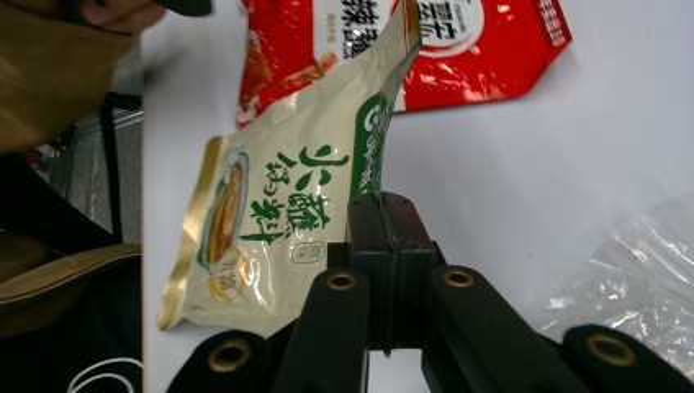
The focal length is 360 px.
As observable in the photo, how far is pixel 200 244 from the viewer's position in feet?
0.673

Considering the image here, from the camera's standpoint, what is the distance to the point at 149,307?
20.8 cm

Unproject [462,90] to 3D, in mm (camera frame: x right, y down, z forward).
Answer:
(71, -65, 218)

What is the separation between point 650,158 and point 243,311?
0.743 feet

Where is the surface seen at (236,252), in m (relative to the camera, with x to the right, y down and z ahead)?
(-0.059, 0.031, 0.192)

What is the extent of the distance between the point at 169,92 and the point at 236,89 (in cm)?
5.9

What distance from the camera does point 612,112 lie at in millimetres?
199

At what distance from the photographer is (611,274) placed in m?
0.165

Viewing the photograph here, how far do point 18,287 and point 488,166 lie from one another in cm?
35.0

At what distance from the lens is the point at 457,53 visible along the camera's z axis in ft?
0.749

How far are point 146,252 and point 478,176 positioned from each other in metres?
0.207

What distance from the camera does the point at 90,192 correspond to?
118.8cm

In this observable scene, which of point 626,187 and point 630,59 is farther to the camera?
point 630,59

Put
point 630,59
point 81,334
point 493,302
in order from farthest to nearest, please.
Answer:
point 81,334
point 630,59
point 493,302

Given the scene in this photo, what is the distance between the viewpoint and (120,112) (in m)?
1.257

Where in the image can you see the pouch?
[270,215]

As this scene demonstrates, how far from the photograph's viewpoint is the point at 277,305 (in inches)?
6.95

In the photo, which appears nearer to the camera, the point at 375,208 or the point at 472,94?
the point at 375,208
